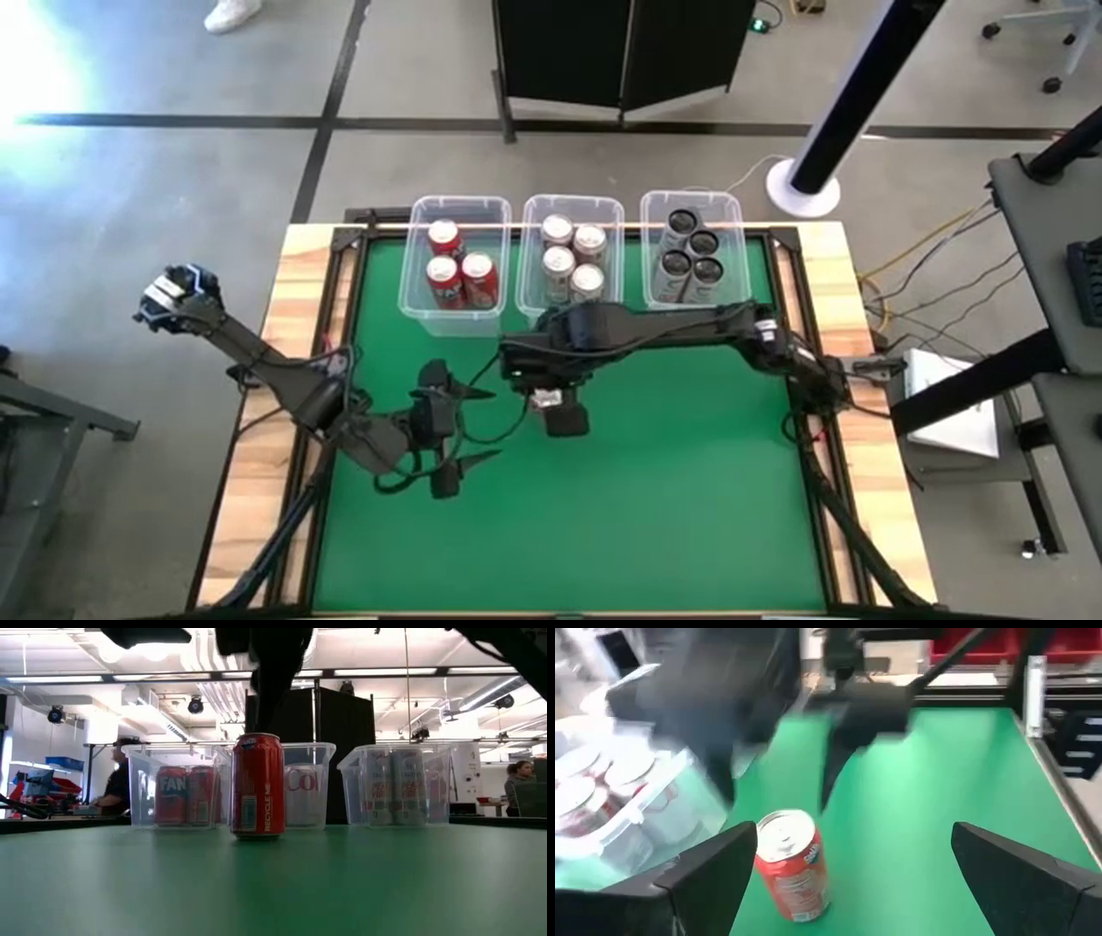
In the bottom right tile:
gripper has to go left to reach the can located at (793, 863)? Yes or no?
Yes.
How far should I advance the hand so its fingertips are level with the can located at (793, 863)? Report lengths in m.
0.092
